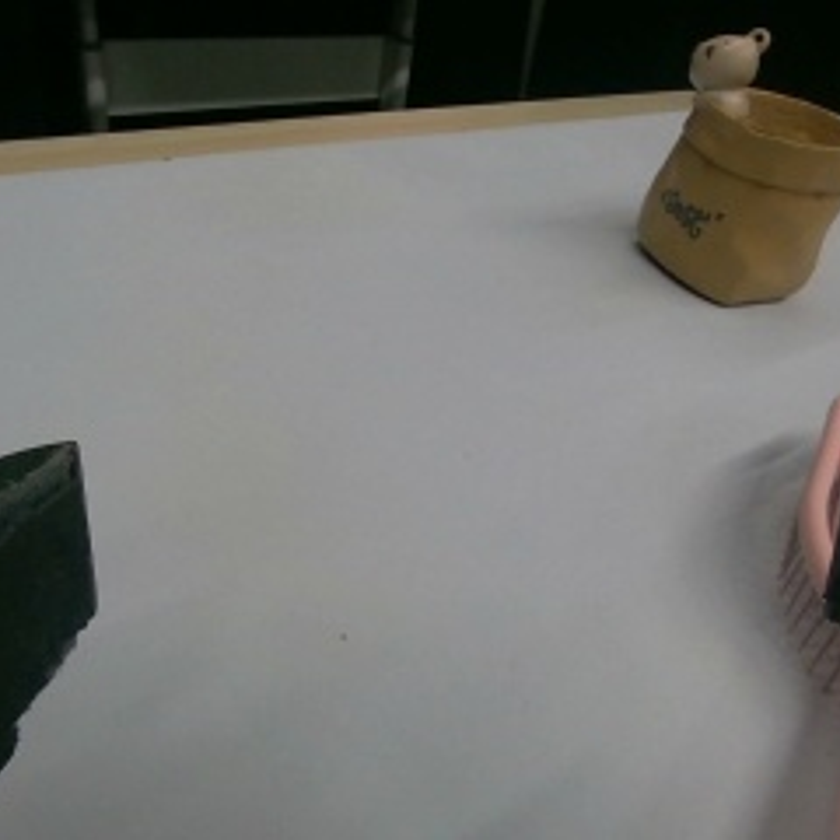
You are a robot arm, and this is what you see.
Query: Any idea how wide the small tan pouch at (761, 173) is (m)? Answer in JSON.
Result: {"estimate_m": 0.075}
Query: Find the depth of the small tan pouch at (761, 173). In m, please. Answer in JSON.
Result: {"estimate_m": 0.316}
Query: What's the biggest dimension of the small tan pouch at (761, 173) (m)? Answer in JSON.
Result: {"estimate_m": 0.106}
